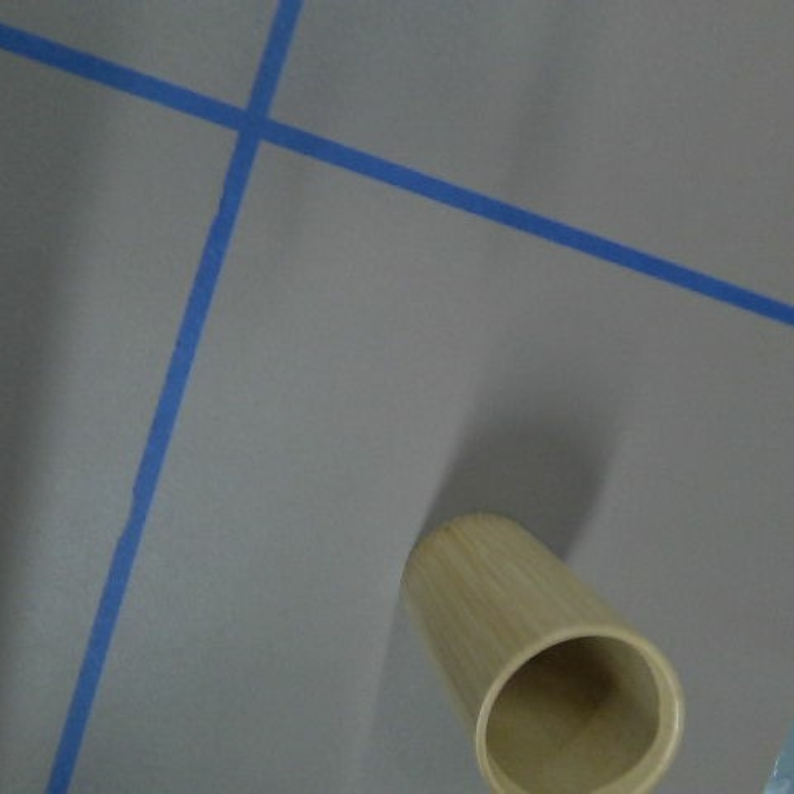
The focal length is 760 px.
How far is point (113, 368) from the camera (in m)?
0.35
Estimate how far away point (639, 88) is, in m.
0.37
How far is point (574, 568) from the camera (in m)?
0.41
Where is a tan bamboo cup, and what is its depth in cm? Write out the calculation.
Location: (591, 736)
Edge pixels: (454, 698), (626, 622)
Size in the image = sqrt((626 - 454)^2 + (698 - 622)^2) = 188 px
Physical size: about 7.2 cm
Distance = focal length * physical size / size in the image = 760 * 7.2 / 188 = 29.1 cm
